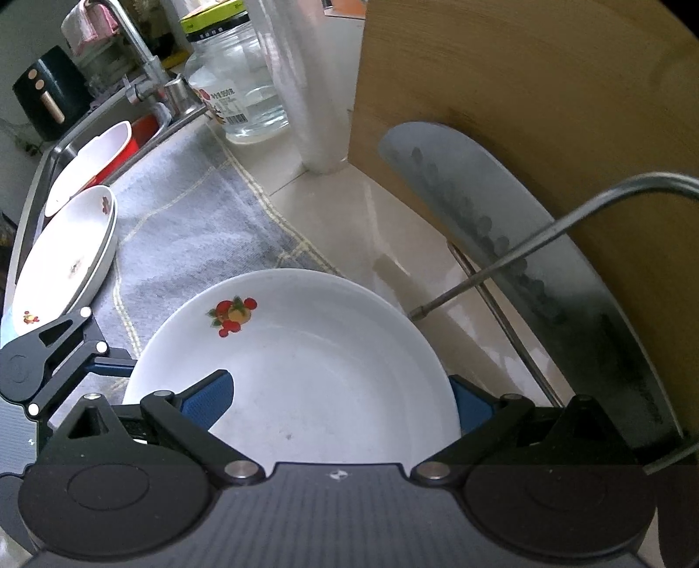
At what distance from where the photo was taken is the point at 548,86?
66 mm

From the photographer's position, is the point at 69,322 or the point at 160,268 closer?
the point at 69,322

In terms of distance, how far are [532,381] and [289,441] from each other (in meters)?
0.13

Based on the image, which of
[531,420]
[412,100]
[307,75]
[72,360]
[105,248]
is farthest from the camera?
[105,248]

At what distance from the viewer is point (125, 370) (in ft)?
0.53

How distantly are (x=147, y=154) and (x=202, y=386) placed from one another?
15.57 inches

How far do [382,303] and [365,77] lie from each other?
0.354 feet

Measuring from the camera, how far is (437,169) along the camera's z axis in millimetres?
114

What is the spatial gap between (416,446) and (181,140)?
0.41m

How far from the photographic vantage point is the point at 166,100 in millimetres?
460

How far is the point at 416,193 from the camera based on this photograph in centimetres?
13.8

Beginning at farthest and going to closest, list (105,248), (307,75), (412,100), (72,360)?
1. (105,248)
2. (307,75)
3. (72,360)
4. (412,100)

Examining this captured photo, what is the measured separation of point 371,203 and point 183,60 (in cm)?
77.4

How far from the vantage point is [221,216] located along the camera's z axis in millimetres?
247

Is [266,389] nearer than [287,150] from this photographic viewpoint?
Yes

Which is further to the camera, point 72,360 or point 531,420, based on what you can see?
point 72,360

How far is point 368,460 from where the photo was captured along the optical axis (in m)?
0.13

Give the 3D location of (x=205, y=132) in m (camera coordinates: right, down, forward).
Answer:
(-0.159, -0.201, 0.330)

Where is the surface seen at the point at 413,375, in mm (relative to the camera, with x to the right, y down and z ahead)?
(32, 33, 135)

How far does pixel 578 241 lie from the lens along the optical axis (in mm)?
80

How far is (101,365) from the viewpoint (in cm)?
15.7

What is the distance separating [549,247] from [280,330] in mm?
134

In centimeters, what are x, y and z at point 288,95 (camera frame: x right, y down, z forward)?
(-3.5, -14.5, 19.6)
